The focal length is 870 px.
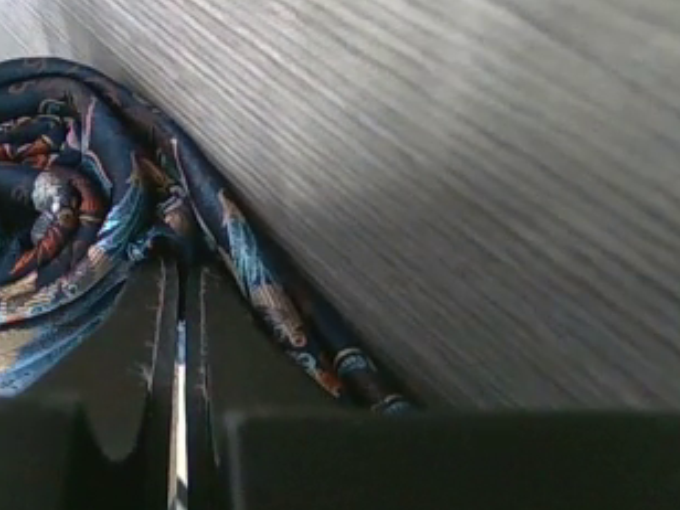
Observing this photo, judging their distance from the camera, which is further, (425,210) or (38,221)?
(38,221)

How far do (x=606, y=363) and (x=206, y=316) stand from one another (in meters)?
0.049

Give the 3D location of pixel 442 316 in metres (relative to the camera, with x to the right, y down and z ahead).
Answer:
(0.012, 0.007, 0.105)

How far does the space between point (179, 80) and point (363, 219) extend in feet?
0.134

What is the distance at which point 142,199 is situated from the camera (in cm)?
13.5

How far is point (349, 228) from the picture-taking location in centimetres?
11.2

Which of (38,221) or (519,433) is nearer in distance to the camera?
(519,433)

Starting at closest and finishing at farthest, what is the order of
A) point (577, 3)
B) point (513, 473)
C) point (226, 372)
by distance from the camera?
point (513, 473), point (577, 3), point (226, 372)

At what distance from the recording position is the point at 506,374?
3.97 inches

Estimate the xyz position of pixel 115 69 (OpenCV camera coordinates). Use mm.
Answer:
(-40, -33, 149)

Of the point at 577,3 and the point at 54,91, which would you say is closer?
the point at 577,3

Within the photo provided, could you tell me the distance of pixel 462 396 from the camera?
11.2 centimetres

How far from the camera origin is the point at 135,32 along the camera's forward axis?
5.21 inches

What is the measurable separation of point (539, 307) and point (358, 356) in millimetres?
39

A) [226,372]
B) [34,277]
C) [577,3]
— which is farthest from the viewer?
[34,277]

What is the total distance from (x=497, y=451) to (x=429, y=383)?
82 mm

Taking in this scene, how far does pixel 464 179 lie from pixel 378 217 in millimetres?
18

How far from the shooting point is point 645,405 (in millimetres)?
85

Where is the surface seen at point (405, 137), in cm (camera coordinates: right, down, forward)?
(0.7, -1.2, 9.1)

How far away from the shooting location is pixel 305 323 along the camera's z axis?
0.126 metres

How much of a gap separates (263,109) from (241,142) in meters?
0.012

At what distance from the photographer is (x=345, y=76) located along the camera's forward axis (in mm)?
93

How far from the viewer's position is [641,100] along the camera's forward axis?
6.6cm
